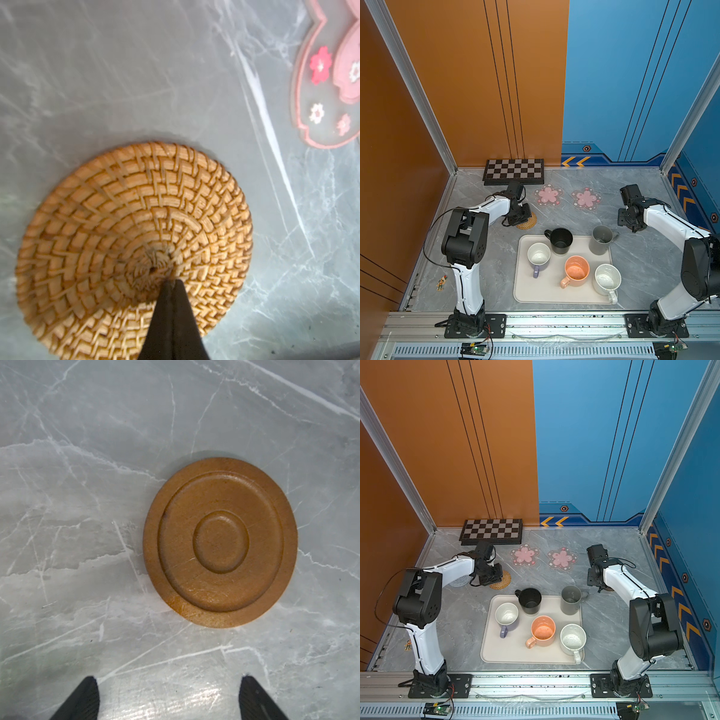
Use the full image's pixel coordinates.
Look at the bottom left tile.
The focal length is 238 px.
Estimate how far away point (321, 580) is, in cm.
18.4
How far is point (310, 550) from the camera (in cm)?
18.3
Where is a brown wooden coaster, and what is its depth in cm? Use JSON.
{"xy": [220, 542], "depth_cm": 16.6}
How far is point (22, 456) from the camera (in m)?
0.15
